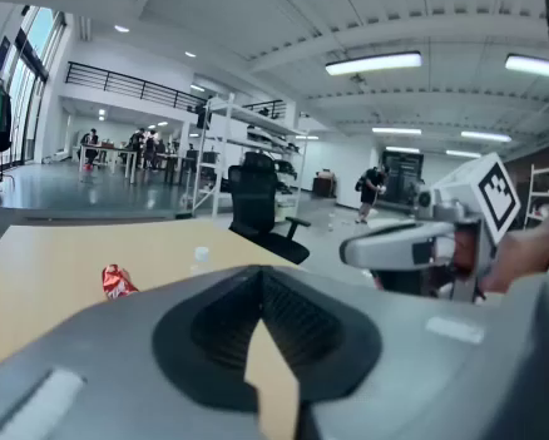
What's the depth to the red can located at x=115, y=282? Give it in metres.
approximately 0.353 m
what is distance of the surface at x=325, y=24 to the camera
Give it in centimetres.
approximately 134.8 cm
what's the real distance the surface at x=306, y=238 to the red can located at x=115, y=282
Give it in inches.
approximately 114.5 in
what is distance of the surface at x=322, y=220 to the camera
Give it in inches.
approximately 170.9 in
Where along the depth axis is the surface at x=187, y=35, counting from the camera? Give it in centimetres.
approximately 155.1 cm
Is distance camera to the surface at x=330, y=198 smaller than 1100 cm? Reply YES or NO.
YES
